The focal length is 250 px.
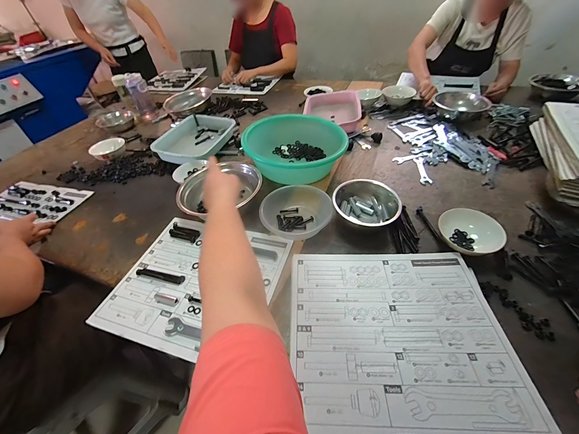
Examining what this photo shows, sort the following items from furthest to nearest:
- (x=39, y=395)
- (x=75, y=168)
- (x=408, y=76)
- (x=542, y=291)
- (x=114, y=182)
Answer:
(x=408, y=76)
(x=75, y=168)
(x=114, y=182)
(x=39, y=395)
(x=542, y=291)

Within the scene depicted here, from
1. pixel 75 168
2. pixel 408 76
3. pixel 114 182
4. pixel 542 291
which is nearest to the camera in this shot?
pixel 542 291

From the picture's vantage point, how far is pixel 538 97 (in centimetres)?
121.5

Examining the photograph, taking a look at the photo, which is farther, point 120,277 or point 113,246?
point 113,246

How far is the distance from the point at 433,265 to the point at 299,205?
37.3cm

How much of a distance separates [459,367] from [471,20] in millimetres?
1664

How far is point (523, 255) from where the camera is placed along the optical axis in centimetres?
60.7

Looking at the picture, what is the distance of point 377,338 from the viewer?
47.2cm

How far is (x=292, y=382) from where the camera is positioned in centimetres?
21.9

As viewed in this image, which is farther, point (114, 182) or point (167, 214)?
point (114, 182)

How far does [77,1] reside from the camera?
6.019 feet

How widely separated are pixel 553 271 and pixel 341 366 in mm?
522

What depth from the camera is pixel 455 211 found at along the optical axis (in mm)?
652

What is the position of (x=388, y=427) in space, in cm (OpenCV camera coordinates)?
(14.8, 31.6, 38.1)

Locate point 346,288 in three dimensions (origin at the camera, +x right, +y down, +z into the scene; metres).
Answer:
(0.122, 0.155, 0.547)

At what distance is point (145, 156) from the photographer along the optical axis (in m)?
1.09

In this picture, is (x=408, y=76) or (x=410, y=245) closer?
(x=410, y=245)

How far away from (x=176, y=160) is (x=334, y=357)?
853 mm

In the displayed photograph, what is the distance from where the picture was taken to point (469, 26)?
132.7 cm

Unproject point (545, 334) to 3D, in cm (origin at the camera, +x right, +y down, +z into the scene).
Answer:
(48.9, 22.5, 48.5)

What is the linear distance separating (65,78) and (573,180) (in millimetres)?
3012

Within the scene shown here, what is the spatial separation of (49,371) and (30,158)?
115.8cm

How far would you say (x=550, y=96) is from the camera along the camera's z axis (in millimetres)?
1185
